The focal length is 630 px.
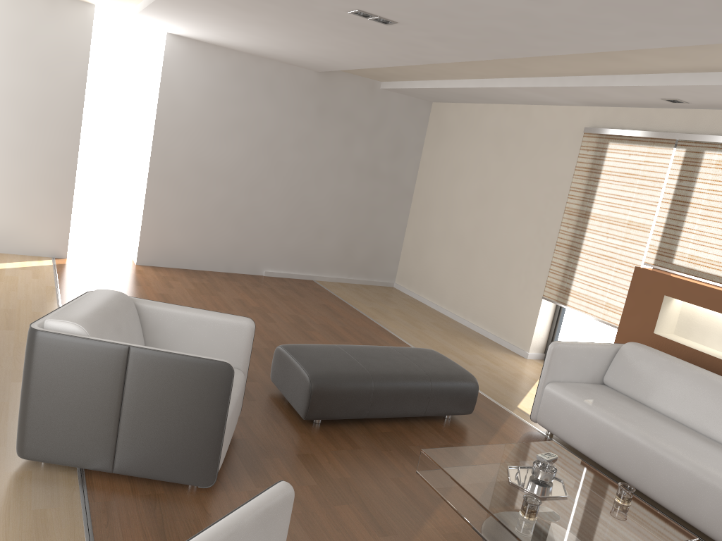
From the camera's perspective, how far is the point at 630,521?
9.13 ft

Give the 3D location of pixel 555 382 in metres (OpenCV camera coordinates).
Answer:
(1.36, 0.78, 4.39)

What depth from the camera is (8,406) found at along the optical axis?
3317 millimetres

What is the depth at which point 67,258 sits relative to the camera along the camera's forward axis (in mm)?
6660

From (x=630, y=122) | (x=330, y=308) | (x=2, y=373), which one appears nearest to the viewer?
(x=2, y=373)

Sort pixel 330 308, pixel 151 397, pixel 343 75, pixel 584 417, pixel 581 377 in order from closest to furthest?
pixel 151 397, pixel 584 417, pixel 581 377, pixel 330 308, pixel 343 75

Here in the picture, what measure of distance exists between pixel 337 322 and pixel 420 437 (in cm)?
244

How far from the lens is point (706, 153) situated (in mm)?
4803

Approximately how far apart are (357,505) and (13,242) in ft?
16.5

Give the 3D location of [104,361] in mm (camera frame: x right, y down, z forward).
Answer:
(-1109, 392, 2706)

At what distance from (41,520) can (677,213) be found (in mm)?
4752

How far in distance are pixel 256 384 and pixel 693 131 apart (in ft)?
12.7

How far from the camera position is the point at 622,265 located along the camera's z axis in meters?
5.38

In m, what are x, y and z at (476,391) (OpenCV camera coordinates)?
(0.79, 0.83, 4.28)

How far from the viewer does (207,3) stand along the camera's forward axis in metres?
4.56

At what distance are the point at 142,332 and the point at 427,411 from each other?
187cm

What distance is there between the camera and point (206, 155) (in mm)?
7023

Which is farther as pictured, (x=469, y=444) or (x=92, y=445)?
(x=469, y=444)

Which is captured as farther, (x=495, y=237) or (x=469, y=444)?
(x=495, y=237)

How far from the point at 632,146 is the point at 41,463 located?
4967 mm

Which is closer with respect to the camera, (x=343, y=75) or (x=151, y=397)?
(x=151, y=397)

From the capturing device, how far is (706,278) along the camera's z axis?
472 centimetres

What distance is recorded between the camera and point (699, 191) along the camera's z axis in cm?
483
